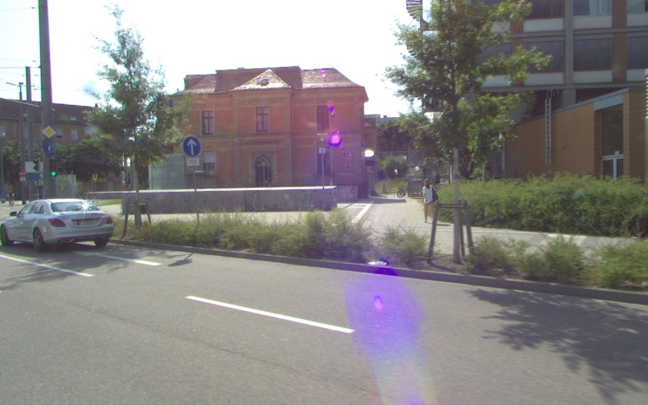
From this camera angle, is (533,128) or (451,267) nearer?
(451,267)

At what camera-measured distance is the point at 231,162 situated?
4452cm

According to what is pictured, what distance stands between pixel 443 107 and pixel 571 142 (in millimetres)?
16894

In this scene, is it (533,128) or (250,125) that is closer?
(533,128)

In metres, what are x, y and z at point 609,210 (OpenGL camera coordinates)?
(7.65, -0.22, -10.74)

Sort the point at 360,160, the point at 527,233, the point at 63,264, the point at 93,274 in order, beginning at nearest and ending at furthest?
the point at 93,274 → the point at 63,264 → the point at 527,233 → the point at 360,160

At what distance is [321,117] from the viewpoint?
1889 inches

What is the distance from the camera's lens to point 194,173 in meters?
36.5

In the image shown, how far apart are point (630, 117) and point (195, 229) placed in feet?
57.2

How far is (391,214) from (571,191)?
948cm

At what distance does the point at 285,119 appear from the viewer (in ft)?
139

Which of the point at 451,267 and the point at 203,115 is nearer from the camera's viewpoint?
the point at 451,267

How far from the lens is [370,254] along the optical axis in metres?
8.62

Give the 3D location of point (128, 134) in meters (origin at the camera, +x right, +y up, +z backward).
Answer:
(-6.67, 2.23, -14.74)

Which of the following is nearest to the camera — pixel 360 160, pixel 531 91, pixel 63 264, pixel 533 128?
pixel 531 91

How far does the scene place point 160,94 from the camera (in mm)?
14674

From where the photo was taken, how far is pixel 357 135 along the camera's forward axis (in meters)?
42.0

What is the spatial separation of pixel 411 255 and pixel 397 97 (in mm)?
2981

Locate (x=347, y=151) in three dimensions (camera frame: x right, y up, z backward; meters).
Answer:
(2.41, 5.03, -42.32)

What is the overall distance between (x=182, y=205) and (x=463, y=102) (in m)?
21.7

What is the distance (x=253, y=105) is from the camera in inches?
1698

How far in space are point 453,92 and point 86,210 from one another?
1033cm

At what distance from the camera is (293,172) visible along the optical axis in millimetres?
42852
